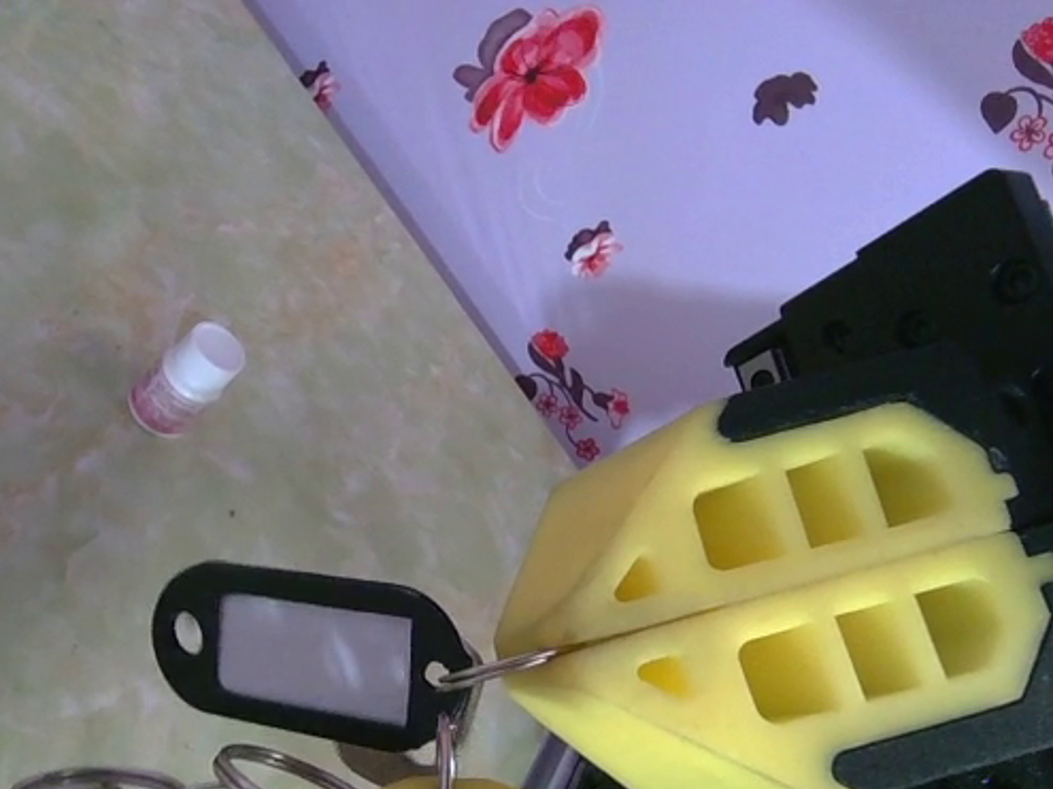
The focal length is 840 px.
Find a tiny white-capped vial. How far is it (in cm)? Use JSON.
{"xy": [186, 377], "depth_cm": 34.3}
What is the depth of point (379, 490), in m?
0.467
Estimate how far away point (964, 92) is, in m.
0.537
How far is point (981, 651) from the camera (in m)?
0.101
